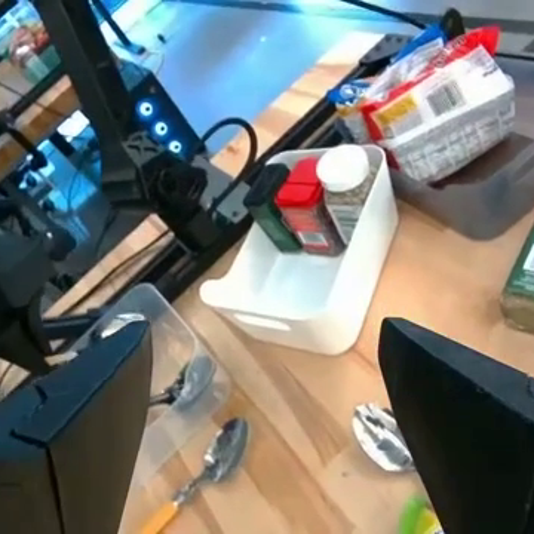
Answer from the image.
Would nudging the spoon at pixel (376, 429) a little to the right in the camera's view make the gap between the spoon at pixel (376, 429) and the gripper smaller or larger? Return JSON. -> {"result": "larger"}
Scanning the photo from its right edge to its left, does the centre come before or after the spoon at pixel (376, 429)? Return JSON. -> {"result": "after"}
